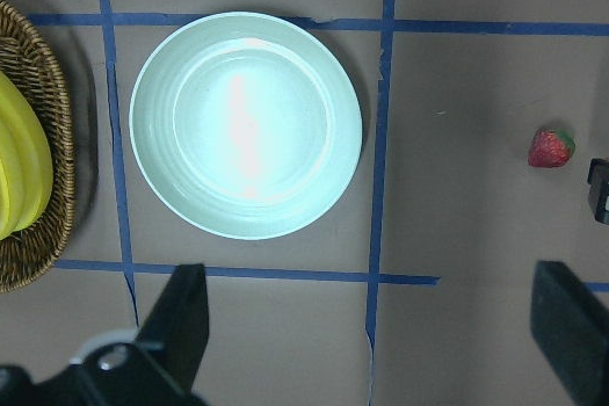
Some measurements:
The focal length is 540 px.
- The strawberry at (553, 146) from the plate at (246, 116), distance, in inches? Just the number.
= 10.2
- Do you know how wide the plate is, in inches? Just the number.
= 7.7
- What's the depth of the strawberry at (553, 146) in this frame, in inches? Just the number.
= 17.5
